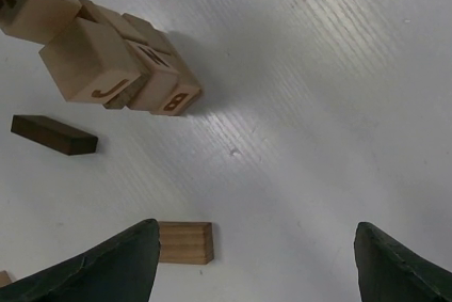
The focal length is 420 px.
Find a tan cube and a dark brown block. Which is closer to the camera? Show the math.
Tan cube: pixel (31, 4), depth ≈ 19.4 cm
Dark brown block: pixel (45, 131), depth ≈ 32.3 cm
Compare the depths: 19.4 < 32.3
Closer to the camera: tan cube
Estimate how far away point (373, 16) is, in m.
0.272
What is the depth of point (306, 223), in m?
0.303
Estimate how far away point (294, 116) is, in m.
0.295
